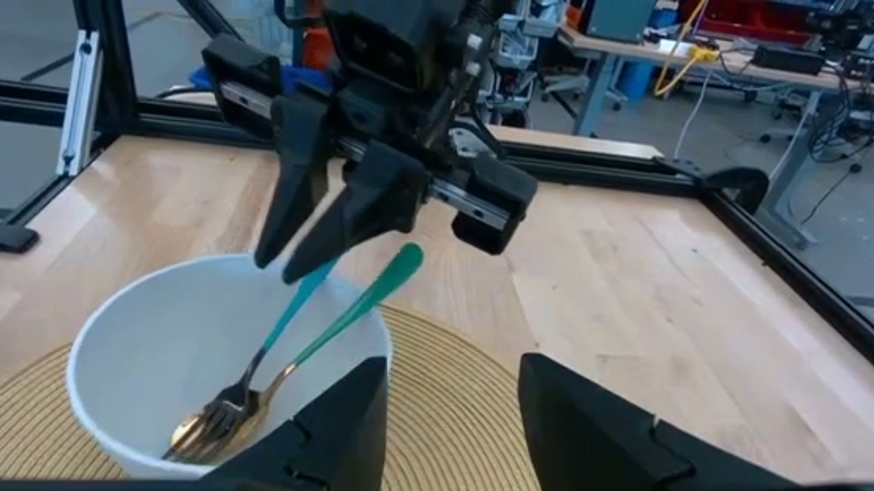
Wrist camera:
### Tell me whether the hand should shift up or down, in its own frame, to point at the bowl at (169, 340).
down

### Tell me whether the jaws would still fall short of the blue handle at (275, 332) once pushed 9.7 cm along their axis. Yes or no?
yes

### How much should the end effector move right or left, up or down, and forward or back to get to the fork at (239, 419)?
9.9 cm left; 10.8 cm down; 13.8 cm forward

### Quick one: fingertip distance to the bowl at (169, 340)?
23.4 cm

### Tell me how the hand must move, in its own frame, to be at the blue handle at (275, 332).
8.4 cm left; 7.2 cm down; 17.0 cm forward

